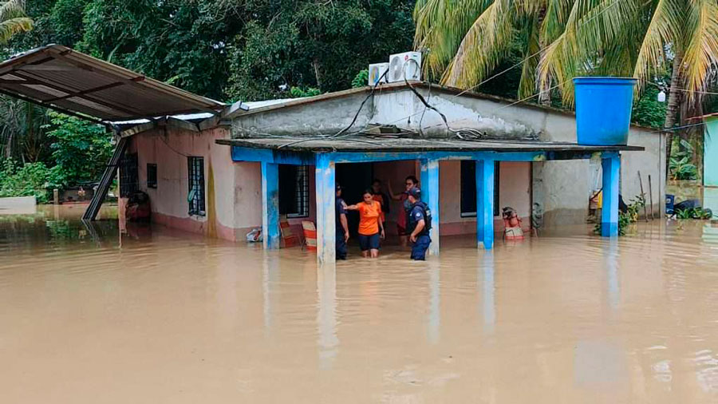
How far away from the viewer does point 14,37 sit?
29031 mm

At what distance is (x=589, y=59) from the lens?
767 inches

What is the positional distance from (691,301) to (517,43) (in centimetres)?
1633

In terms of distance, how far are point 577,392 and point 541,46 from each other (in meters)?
16.0

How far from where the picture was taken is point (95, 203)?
22.0 m

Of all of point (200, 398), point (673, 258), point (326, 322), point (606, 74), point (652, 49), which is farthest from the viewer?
point (606, 74)

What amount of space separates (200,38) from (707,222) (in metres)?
17.4

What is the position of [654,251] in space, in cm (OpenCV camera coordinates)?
(557, 94, 1430)

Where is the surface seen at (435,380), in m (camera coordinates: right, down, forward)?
(0.69, 1.61, 6.85)

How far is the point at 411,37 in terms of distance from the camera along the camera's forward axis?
2652 cm

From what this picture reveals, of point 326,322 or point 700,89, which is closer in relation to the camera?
point 326,322

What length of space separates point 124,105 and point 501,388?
46.4ft

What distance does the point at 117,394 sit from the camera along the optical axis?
6.56m

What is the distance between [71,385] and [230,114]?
8.79 m

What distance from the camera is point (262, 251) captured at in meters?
14.7

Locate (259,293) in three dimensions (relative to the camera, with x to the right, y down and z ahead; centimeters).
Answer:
(-141, 130, 1078)

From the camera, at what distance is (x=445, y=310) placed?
959 cm

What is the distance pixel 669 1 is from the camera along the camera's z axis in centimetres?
1739

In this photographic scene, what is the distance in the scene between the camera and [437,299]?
33.8 feet

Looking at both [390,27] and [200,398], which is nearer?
[200,398]

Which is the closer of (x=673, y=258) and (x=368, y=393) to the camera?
(x=368, y=393)

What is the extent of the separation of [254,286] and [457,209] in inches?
285

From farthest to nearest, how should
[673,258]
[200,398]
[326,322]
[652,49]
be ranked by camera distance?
1. [652,49]
2. [673,258]
3. [326,322]
4. [200,398]
